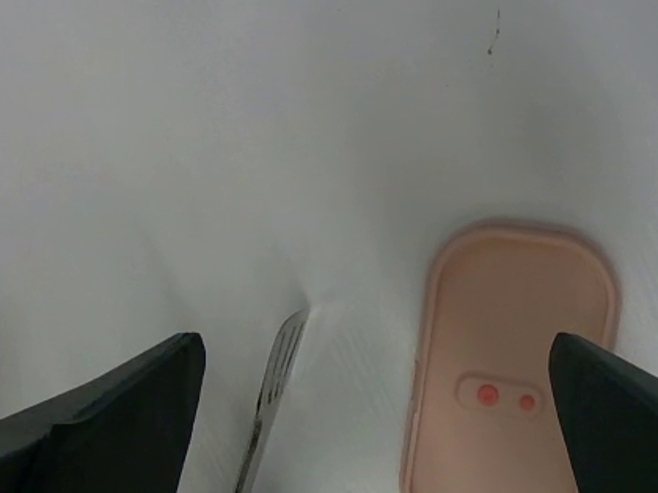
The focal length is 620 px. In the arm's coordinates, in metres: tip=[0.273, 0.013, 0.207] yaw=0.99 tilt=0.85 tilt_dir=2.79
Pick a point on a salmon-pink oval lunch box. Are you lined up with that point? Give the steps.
Salmon-pink oval lunch box: pixel (489, 478)
Where the gripper would land if lowered straight down: (469, 284)
Offset right in the picture ~ 0.011 m
Offset up in the picture ~ -0.109 m
Picture right, in the arm's axes = (cos(yaw), sin(yaw)) = (cos(0.99), sin(0.99)) = (0.549, 0.836)
Picture up, in the arm's axes = (-sin(yaw), cos(yaw)) = (-0.836, 0.549)
Move = offset right * picture right + offset up * picture up = 0.011 * (0.549, 0.836) + (-0.109) * (-0.836, 0.549) = (0.097, -0.051) m
New position = tip + move = (0.273, 0.013) + (0.097, -0.051) = (0.370, -0.038) m
Length of the move = sqrt(0.097**2 + (-0.051)**2) = 0.110 m
Lined up (within 0.02 m)? 0.110 >= 0.02, so no
